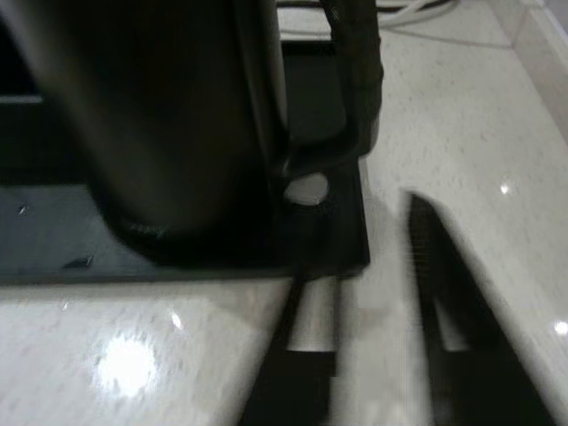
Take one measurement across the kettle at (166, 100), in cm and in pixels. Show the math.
True size ≈ 14.7 cm
Endpoints: (47, 100), (380, 100)
Size in the image = 380 − 47 = 333 px
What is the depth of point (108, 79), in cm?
18.0
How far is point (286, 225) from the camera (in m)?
0.303
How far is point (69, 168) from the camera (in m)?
0.320
